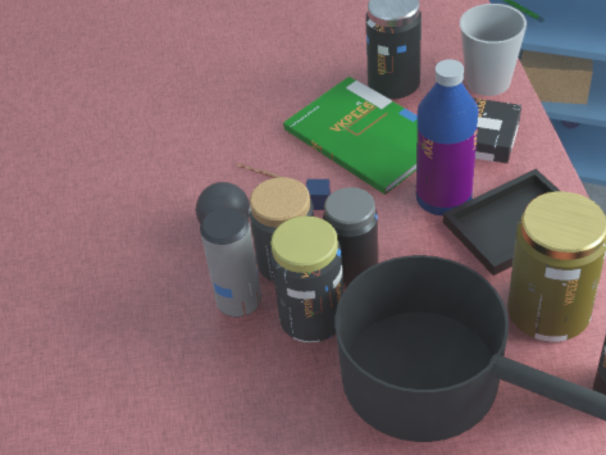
Operator: Relative to the bottle at <446, 141>, how far back does the spot at <536, 37> sit, in m? Digits only.
Robot: 1.10
Operator: Is the box at <496, 130> in excess of 2.5 metres from the lens?
Robot: no
Operator: What distance separates the cup at <488, 57> from the camera, in m? Digits only.
Robot: 1.31
Operator: Find which of the spot at <419, 48> and the spot at <320, 299> lies farther from the camera.
Robot: spot at <419, 48>
Operator: Not the pixel distance, the real one: how far is the jar at <556, 265> from the box at <496, 130>, in m? Digits only.
Robot: 0.32
